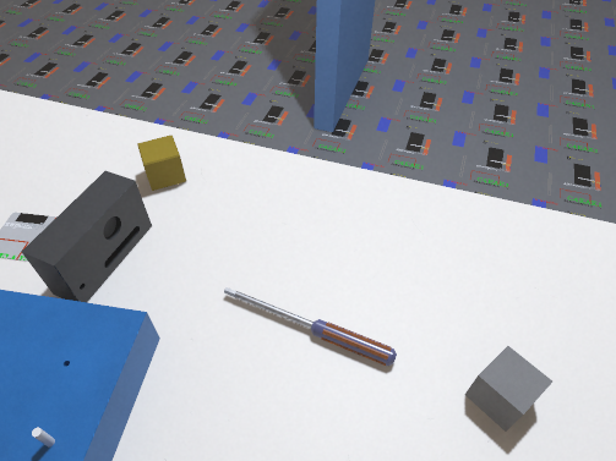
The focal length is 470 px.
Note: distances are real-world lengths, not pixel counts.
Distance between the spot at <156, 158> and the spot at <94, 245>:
0.11 m
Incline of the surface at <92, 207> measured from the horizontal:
0 deg
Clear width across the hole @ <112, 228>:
0.02 m
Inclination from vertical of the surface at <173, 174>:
0 deg
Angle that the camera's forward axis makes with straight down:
41 deg
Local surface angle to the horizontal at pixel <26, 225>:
0 deg
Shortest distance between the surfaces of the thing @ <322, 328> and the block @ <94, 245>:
0.10 m
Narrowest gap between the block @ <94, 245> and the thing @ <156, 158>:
0.04 m
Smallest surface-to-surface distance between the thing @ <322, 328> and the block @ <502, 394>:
0.05 m
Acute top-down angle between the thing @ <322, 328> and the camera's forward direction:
67 deg
